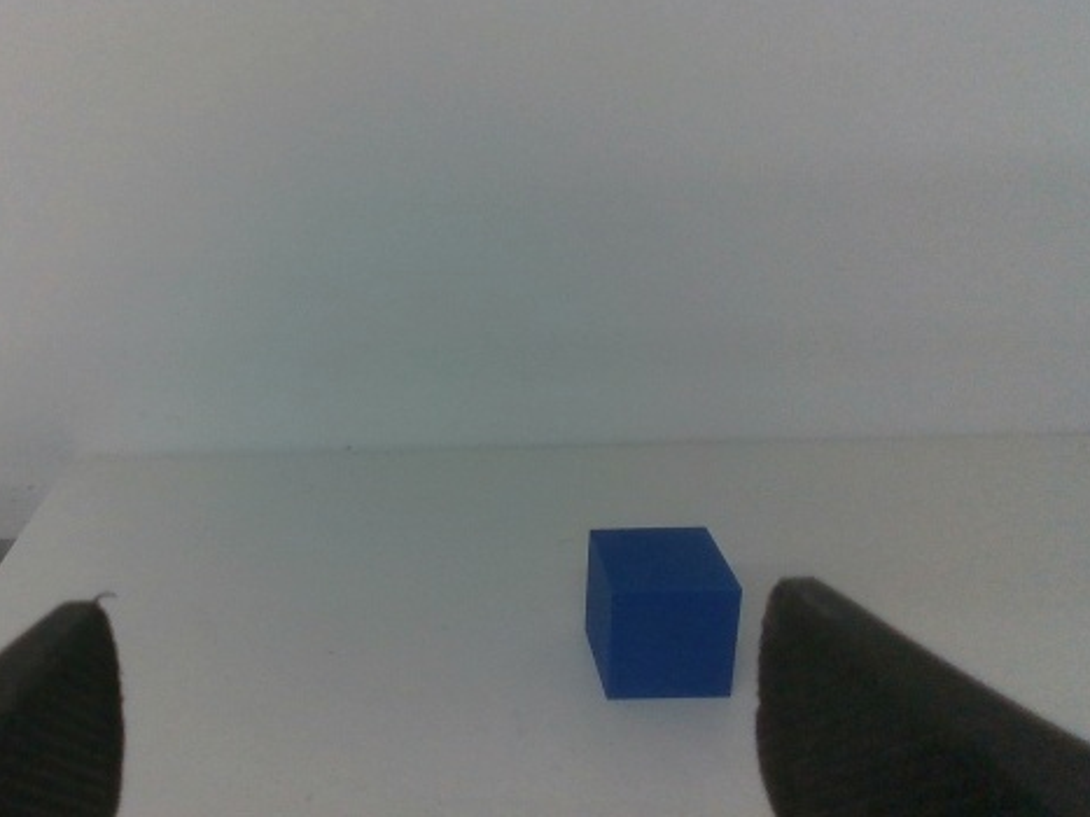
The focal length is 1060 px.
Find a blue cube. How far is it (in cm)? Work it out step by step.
Pixel: (661, 580)
Edge pixels: (664, 528), (664, 696)
Size in pixels = 696 − 528 = 168 px
Actual size ≈ 6.9 cm
Depth = focal length × actual size ÷ size in pixels = 1060 × 6.9 ÷ 168 = 43.5 cm
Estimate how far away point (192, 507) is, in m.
0.594
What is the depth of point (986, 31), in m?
0.566
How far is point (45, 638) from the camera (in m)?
0.106
